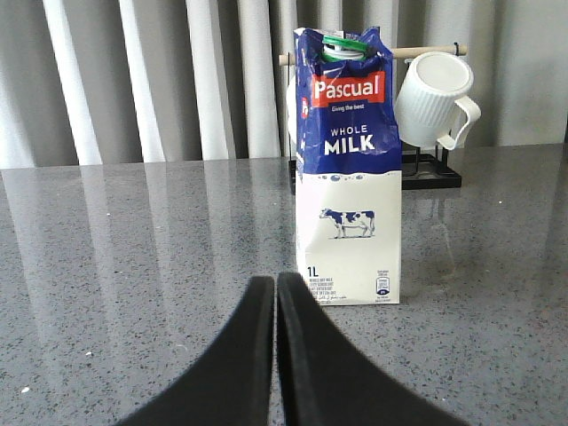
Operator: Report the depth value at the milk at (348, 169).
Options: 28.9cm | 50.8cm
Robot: 28.9cm
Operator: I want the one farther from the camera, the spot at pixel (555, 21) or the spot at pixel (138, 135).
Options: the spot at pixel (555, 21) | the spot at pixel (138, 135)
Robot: the spot at pixel (138, 135)
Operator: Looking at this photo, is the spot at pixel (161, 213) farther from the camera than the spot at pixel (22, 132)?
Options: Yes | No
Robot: No
